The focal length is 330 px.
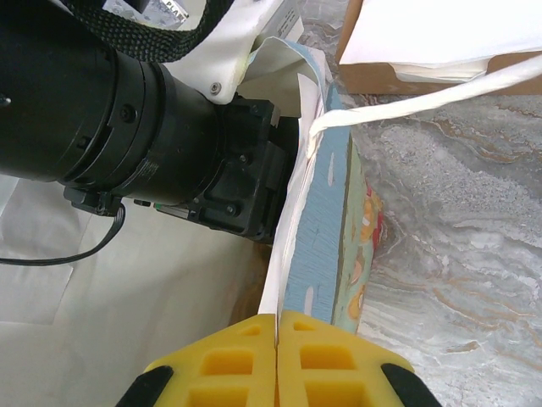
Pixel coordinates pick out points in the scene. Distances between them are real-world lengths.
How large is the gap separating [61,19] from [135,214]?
47.0cm

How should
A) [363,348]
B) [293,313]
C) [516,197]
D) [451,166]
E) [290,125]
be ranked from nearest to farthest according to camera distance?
1. [363,348]
2. [293,313]
3. [290,125]
4. [516,197]
5. [451,166]

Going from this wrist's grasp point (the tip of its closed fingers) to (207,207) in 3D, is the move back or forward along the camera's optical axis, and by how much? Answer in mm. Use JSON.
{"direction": "forward", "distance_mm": 61}

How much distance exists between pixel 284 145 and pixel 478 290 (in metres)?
0.223

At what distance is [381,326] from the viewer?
29.9cm

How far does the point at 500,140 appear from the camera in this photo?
307 mm

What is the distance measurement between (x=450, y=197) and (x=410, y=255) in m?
0.067

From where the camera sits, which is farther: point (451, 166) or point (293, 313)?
point (451, 166)

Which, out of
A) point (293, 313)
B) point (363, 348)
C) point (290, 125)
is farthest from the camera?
point (290, 125)

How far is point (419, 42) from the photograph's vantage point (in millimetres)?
322

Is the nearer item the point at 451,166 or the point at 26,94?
the point at 26,94

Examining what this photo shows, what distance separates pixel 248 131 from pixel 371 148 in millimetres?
247

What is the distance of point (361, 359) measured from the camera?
0.213 feet

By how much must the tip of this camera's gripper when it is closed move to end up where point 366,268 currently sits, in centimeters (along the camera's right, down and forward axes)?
(8.2, 2.1, 19.7)

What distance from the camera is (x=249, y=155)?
0.485 ft

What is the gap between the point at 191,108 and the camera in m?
0.134

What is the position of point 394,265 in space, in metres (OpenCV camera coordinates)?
(0.115, 0.059, 0.312)

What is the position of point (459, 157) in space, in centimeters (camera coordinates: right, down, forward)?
(18.2, -4.5, 31.9)

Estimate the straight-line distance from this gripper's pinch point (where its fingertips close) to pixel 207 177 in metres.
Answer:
0.081

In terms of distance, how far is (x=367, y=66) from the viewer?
1.112ft

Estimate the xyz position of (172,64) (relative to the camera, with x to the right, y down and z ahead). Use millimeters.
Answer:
(-49, -69, 163)

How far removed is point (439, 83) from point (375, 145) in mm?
85

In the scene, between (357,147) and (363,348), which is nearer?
(363,348)

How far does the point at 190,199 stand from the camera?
0.511 ft

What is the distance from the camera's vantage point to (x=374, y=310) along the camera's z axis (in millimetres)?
306

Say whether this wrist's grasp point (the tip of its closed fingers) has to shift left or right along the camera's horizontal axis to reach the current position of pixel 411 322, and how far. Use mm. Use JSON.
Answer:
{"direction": "right", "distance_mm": 121}

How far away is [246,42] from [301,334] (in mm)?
132
